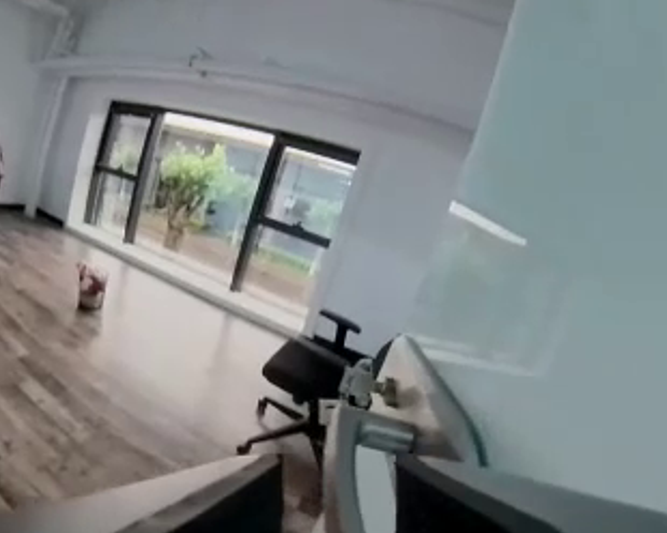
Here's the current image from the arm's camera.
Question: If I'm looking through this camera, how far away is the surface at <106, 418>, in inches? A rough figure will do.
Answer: 48 in

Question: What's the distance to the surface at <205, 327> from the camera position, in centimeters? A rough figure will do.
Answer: 257 cm

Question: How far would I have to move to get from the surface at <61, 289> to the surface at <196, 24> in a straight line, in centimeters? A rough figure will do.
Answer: 293 cm

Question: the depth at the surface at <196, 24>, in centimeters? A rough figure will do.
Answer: 288 cm

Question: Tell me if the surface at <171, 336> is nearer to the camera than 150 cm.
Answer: No

